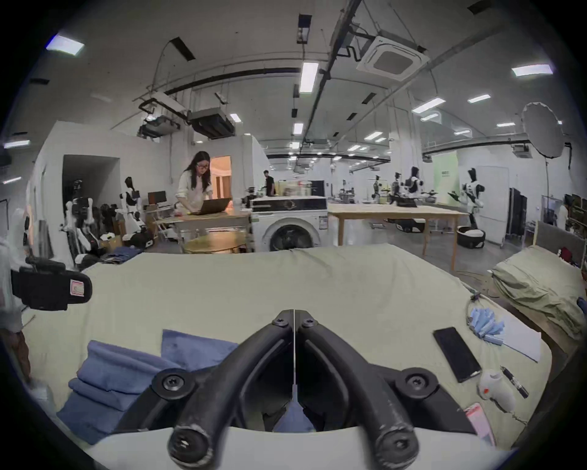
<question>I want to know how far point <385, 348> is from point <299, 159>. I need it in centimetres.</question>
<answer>about 842.2cm</answer>
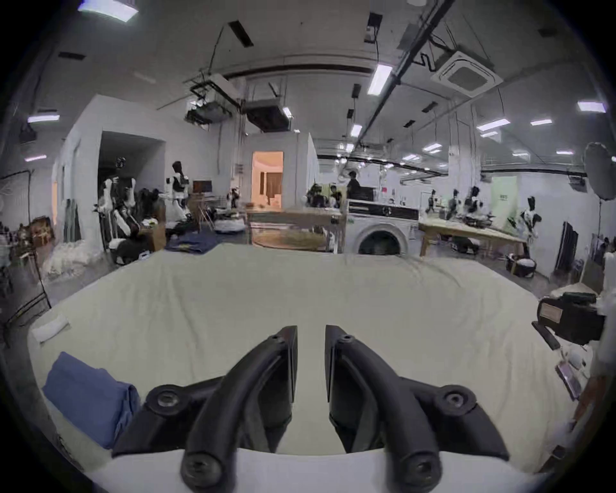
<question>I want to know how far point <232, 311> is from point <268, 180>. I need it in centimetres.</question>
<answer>about 662.6cm</answer>
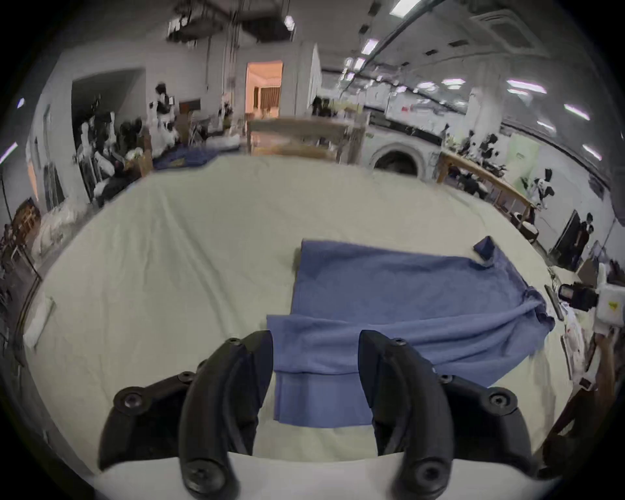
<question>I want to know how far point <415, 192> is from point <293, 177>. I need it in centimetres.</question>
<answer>about 47.3cm</answer>
